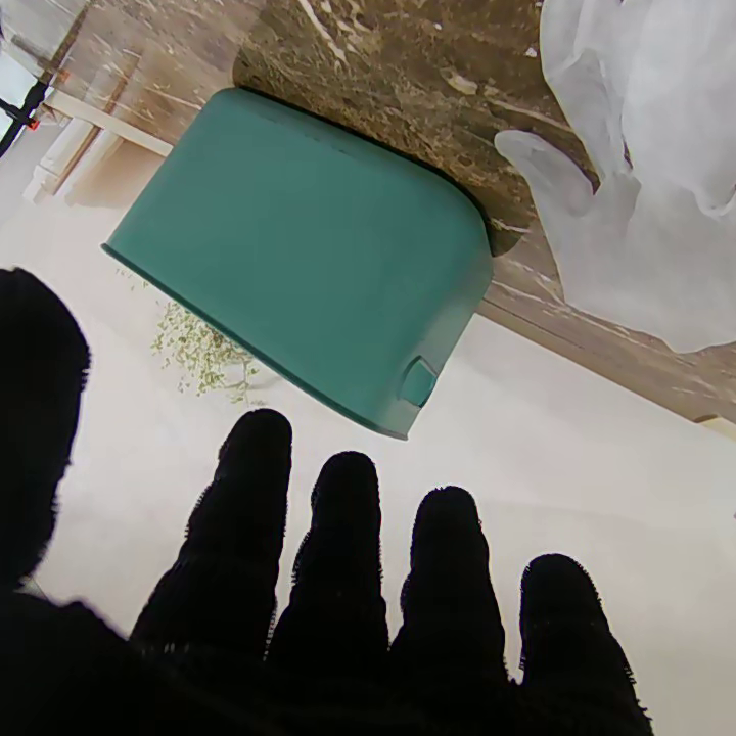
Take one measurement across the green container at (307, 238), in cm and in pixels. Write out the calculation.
Physical size ≈ 14.4 cm
Edge pixels: (249, 350), (384, 148)
Apparent size = √((384 - 249)² + (350 - 148)²) = 243 px
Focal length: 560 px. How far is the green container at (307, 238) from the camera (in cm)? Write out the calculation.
Depth = focal length × physical size / apparent size = 560 × 14.4 / 243 = 33.2 cm
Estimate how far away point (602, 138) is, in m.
0.202
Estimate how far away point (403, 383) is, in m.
0.346
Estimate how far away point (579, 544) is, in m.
0.534
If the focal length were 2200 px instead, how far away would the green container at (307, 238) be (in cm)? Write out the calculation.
Depth = focal length × physical size / apparent size = 2200 × 14.4 / 243 = 130.4 cm
